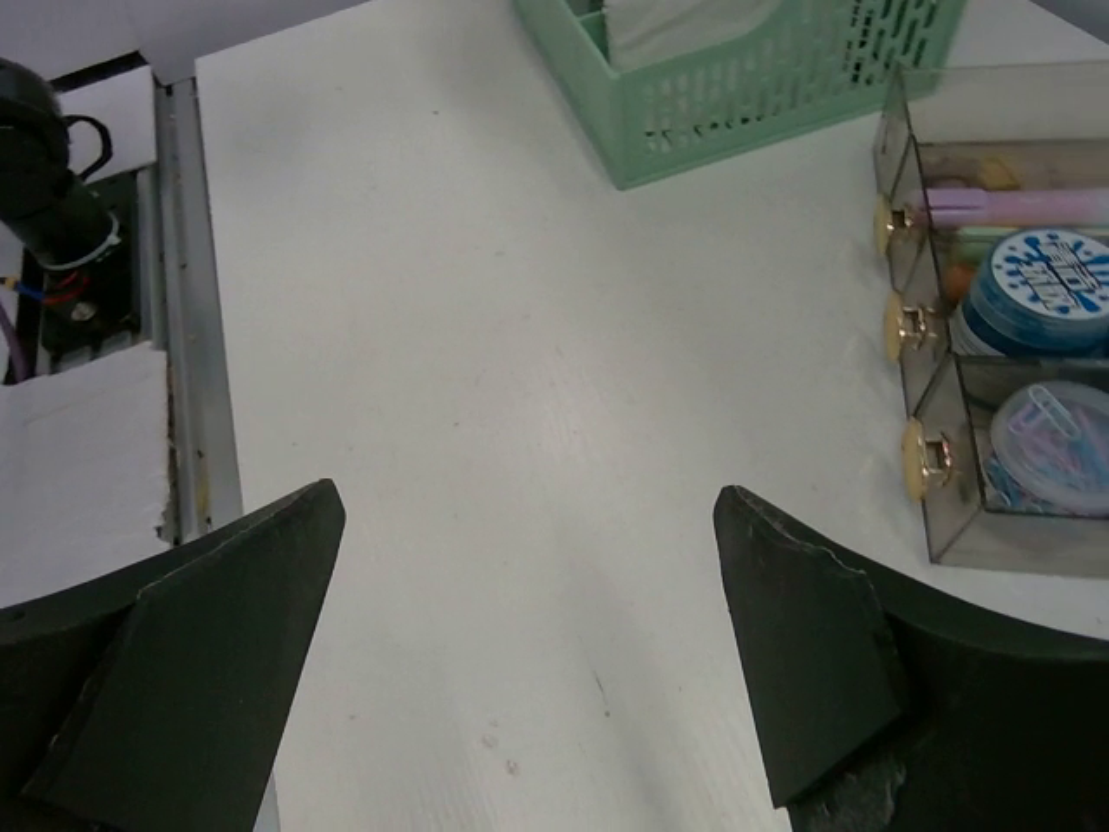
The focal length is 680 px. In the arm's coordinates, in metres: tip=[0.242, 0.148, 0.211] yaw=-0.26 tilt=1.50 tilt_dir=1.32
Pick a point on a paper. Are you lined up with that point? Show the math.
Paper: pixel (82, 429)
Going straight down, the gripper lands at: (590, 707)
Error right in the picture: about -0.335 m
Error up in the picture: about 0.182 m
Picture right, in the arm's axes = (cos(yaw), sin(yaw)) = (cos(-0.26), sin(-0.26)) = (0.966, -0.257)
Picture up, in the arm's axes = (-sin(yaw), cos(yaw)) = (0.257, 0.966)
Move = error right * picture right + error up * picture up = -0.335 * (0.966, -0.257) + 0.182 * (0.257, 0.966) = (-0.277, 0.262) m
New position = tip + move = (0.242, 0.148) + (-0.277, 0.262) = (-0.035, 0.410) m
Distance to move = sqrt((-0.277)^2 + 0.262^2) = 0.381 m
Lined up (within 0.02 m)? 0.381 >= 0.02, so no
